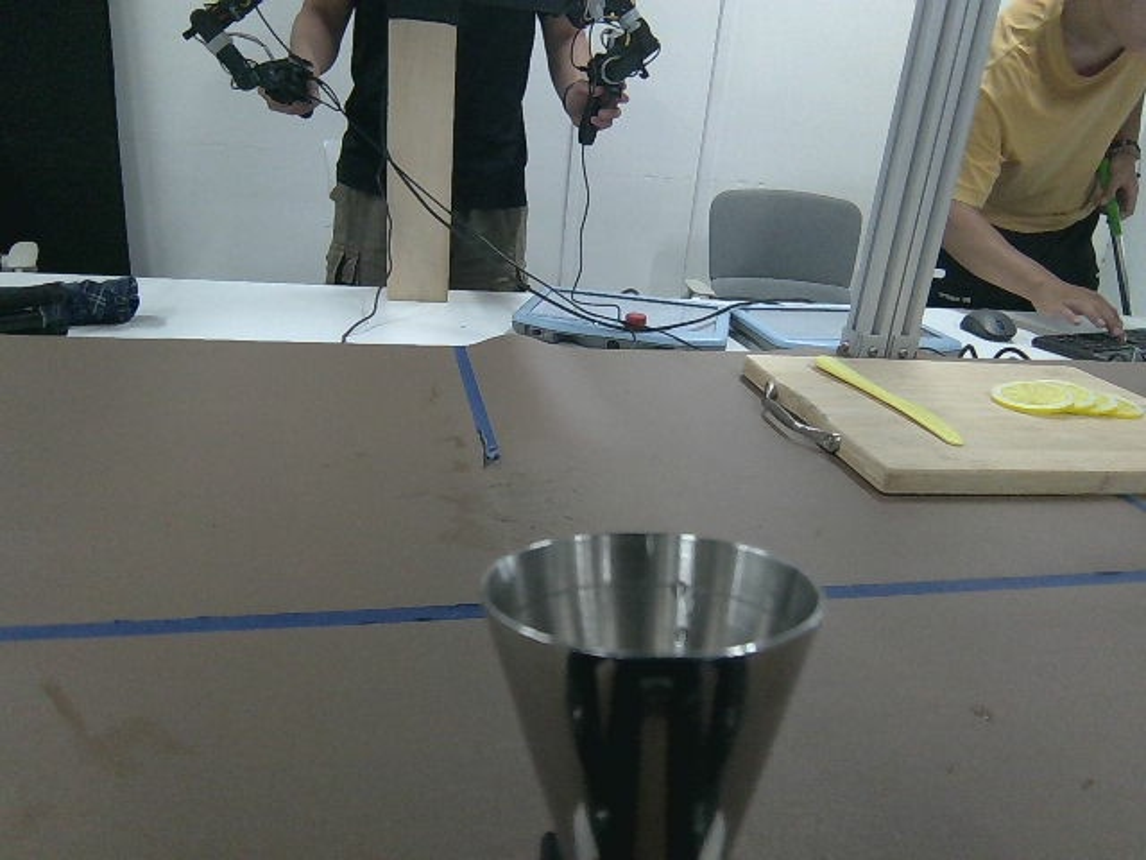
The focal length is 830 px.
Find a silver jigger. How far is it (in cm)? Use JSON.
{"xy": [622, 742], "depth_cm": 17.8}
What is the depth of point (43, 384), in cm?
56.5
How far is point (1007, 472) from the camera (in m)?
0.516
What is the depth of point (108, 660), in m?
0.309
